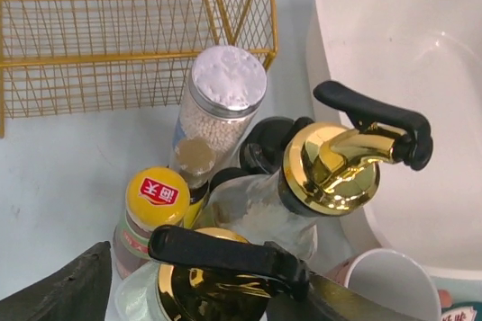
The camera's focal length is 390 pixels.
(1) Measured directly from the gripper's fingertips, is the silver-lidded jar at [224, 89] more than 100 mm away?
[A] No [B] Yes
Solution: B
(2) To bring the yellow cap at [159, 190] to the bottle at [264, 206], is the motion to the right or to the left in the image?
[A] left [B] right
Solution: B
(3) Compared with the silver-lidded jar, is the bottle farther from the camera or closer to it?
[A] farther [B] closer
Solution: B
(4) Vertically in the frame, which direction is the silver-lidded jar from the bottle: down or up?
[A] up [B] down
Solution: A
